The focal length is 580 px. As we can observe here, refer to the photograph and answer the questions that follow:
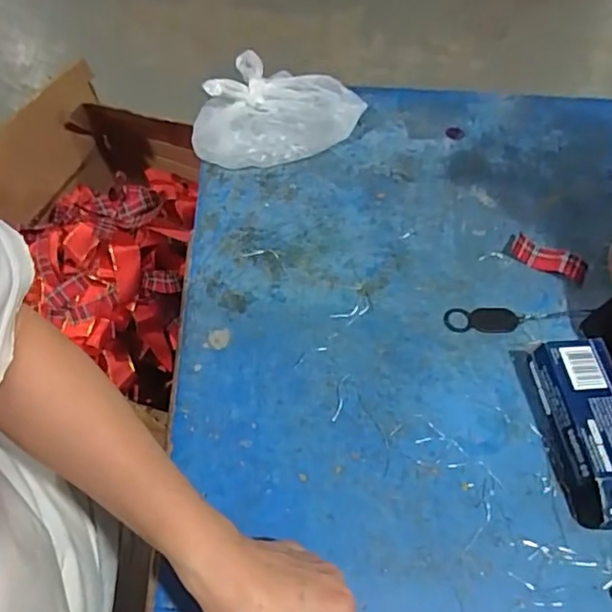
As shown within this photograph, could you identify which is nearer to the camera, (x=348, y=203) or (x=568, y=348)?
(x=568, y=348)

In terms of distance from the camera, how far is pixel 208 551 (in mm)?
316

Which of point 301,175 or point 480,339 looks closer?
point 480,339

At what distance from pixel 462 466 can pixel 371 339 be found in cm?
12.6

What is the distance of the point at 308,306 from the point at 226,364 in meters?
0.094

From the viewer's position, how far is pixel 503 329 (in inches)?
20.65

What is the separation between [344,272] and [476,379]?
147mm

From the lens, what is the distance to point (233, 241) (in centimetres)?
54.6

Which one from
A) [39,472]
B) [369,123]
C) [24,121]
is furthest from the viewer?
[24,121]

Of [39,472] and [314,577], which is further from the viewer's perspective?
[39,472]

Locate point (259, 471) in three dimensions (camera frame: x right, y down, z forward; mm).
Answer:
(-36, 125, 429)

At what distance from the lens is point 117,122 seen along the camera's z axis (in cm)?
102.6

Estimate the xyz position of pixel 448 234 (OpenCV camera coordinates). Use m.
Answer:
(0.131, -0.065, 0.573)

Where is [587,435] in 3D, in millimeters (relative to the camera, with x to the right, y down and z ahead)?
(201, 96, 440)

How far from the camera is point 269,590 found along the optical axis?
31.3 cm

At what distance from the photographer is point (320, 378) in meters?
0.478

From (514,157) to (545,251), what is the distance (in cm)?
12.3

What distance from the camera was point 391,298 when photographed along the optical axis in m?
0.528

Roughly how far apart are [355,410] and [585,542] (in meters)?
0.186

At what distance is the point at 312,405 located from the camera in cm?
46.6

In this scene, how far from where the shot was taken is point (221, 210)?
561 millimetres

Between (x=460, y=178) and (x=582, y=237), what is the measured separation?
125 mm

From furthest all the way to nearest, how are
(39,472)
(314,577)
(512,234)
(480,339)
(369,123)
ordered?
(369,123) > (512,234) > (480,339) > (39,472) > (314,577)
